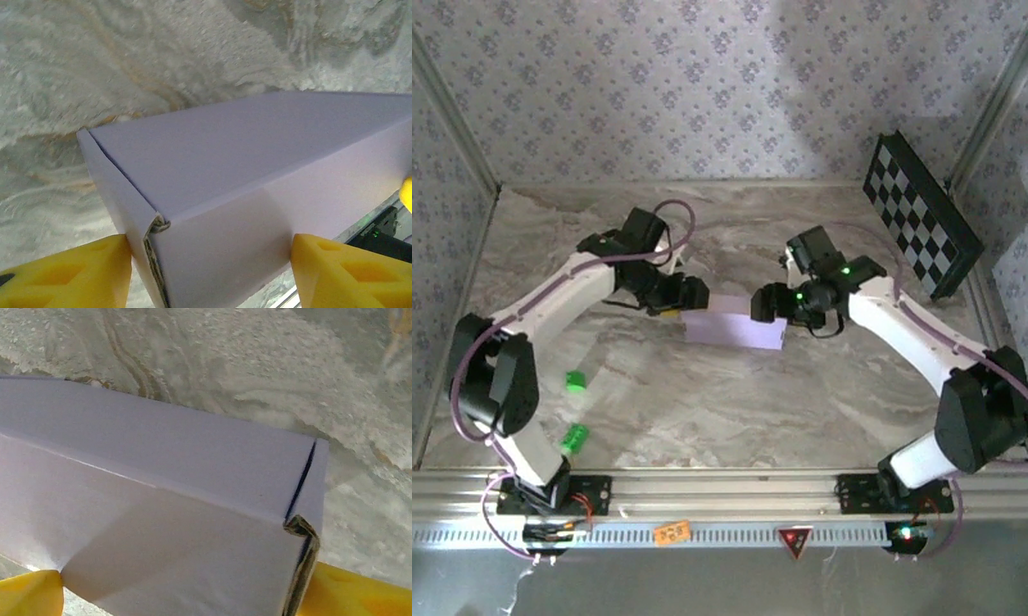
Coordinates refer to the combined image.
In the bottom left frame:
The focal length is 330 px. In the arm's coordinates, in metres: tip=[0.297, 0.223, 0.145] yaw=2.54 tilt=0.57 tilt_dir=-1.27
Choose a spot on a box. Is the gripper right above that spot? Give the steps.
Box: pixel (135, 500)
Where the gripper would land: (173, 581)
Error right in the image ≈ 0.000 m
Error up in the image ≈ 0.028 m
Image right, in the arm's axes = (cos(yaw), sin(yaw)) = (cos(2.54), sin(2.54)) = (-0.824, 0.566)
Image up, in the arm's axes = (-sin(yaw), cos(yaw)) = (-0.566, -0.824)
Move = error right * image right + error up * image up = 0.000 * (-0.824, 0.566) + 0.028 * (-0.566, -0.824) = (-0.016, -0.023) m
Target = tip + move = (0.297, 0.223) + (-0.016, -0.023) = (0.281, 0.200) m
Length of the move = sqrt((-0.016)^2 + (-0.023)^2) = 0.028 m
Lined up (within 0.02 m)? 0.028 >= 0.02, so no
